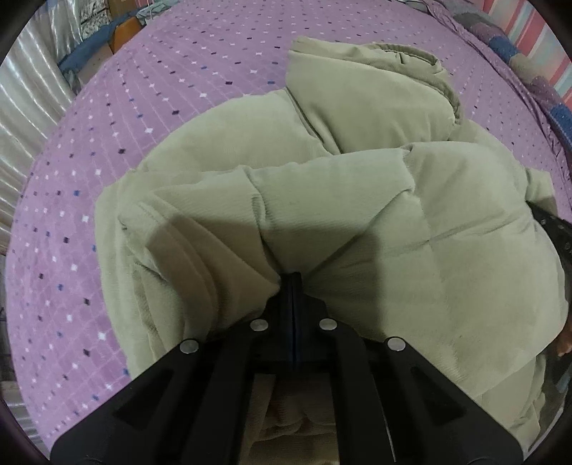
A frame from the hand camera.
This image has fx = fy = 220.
**Question:** Let me know the depth of the spot at (171,299). Roughly is fine.
**Answer:** About 3 inches.

**Question:** Let me know the depth of the spot at (334,89). Roughly is fine.
**Answer:** About 6 inches.

**Question:** Let me know the depth of the spot at (433,342). Roughly is fine.
**Answer:** About 3 inches.

**Question:** Let me know the depth of the spot at (300,63). Roughly is fine.
**Answer:** About 6 inches.

**Question:** Let me know the depth of the spot at (447,345). Roughly is fine.
**Answer:** About 3 inches.

**Question:** Let me know the depth of the spot at (366,137). Roughly is fine.
**Answer:** About 6 inches.

**Question:** Estimate the real-world distance between the spot at (433,342) and the spot at (200,162). Roughly is fine.
**Answer:** About 7 inches.

**Question:** The spot at (200,162) — depth? Roughly is fine.
**Answer:** About 5 inches.

